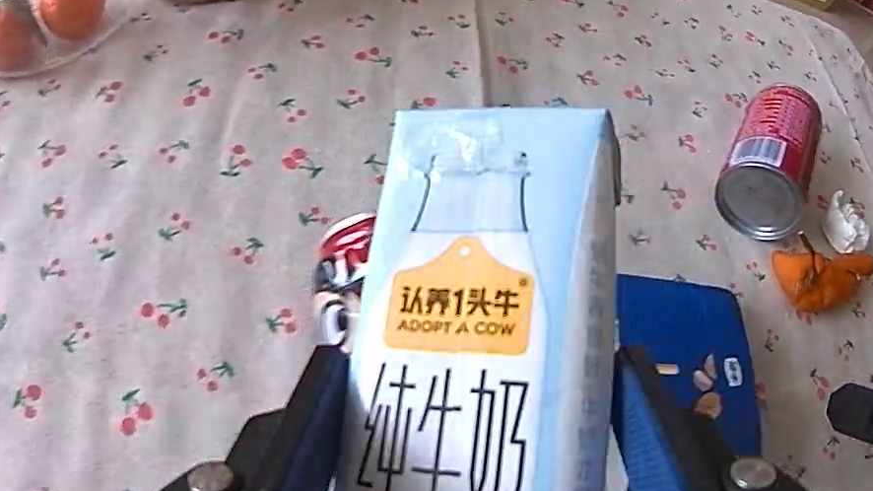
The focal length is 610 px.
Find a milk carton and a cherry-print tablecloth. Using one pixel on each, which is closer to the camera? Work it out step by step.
Milk carton: pixel (469, 396), depth ≈ 10.0 cm
Cherry-print tablecloth: pixel (109, 199), depth ≈ 22.5 cm
Depths: 10.0 < 22.5
Answer: milk carton
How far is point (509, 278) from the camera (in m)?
0.109
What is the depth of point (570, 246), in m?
0.110
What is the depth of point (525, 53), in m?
0.341
